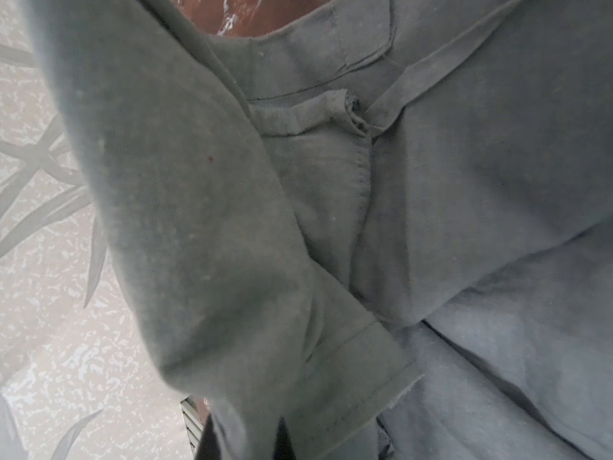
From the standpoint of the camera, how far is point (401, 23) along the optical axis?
13.7cm

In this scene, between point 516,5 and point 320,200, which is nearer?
point 516,5

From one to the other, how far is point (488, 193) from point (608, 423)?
69 mm

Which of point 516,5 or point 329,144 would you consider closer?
point 516,5

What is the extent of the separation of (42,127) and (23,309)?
10.09 inches

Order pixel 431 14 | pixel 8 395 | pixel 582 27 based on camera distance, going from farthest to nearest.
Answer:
1. pixel 8 395
2. pixel 431 14
3. pixel 582 27

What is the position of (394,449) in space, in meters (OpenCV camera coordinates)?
(0.040, 0.097, 0.155)

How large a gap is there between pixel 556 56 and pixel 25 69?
1.974 feet

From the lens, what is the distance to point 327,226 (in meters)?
0.148

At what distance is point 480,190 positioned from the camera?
120mm

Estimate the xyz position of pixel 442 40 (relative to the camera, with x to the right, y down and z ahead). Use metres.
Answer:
(0.047, -0.063, 0.126)

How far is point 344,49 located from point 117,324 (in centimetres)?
51.8

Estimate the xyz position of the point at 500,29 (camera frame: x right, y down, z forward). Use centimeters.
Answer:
(5.9, -5.9, 11.5)

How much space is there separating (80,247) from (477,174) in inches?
20.92

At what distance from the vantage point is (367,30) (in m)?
0.145

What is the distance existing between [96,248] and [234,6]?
419mm

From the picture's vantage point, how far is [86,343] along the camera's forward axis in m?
0.448

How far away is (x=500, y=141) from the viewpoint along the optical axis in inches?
4.58

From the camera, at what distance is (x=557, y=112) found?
107mm

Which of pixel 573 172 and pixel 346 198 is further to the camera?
pixel 346 198

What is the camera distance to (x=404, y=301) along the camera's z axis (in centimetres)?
13.7

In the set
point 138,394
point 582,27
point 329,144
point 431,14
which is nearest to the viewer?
point 582,27

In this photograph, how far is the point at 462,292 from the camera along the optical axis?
129mm
